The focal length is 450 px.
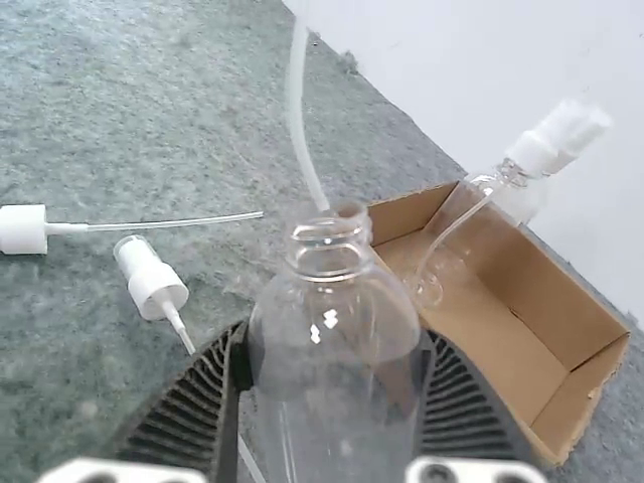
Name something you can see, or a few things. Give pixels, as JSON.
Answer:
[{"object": "clear bottle", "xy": [333, 302]}]

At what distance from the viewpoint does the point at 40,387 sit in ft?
0.575

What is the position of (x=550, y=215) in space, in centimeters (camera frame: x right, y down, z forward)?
(21.1, -2.5, 43.7)

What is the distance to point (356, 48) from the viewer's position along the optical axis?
0.534m

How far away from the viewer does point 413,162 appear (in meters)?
0.452

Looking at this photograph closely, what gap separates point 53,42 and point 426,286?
0.317 metres

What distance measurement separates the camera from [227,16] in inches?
18.98

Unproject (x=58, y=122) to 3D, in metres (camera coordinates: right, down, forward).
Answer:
(-0.163, -0.072, 0.272)

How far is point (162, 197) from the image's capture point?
266 mm

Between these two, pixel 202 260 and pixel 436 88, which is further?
pixel 436 88

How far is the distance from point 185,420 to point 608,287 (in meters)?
0.421

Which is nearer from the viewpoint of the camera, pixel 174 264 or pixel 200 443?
pixel 200 443

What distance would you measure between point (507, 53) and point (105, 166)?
0.372m

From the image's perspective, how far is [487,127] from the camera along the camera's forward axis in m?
0.465

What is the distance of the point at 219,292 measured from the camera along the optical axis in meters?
0.238

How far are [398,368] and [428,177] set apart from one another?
0.355 m

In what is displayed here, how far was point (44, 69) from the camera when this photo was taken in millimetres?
301

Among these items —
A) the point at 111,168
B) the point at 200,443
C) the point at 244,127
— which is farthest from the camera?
the point at 244,127
